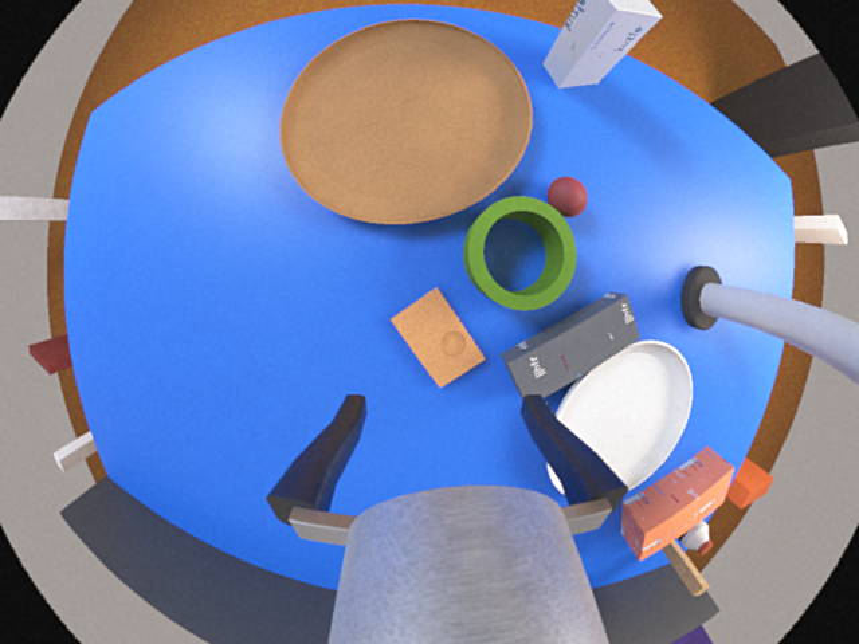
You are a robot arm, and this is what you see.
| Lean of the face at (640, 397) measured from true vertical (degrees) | 90 |
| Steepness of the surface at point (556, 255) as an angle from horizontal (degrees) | 90 |
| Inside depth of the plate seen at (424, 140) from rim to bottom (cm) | 1.6 |
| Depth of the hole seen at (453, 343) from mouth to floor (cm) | 0.4 |
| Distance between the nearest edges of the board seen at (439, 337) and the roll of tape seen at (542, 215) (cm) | 3.2 |
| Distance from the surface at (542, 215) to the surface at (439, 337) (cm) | 15.5 |
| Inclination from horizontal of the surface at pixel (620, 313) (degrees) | 0 |
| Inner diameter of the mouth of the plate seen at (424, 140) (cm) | 26.9 |
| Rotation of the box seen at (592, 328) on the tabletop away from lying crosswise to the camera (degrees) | 28 |
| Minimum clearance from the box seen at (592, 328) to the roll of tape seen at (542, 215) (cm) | 3.7 |
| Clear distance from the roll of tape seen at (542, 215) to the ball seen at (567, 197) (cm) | 1.1 |
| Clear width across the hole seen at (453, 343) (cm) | 2.6 |
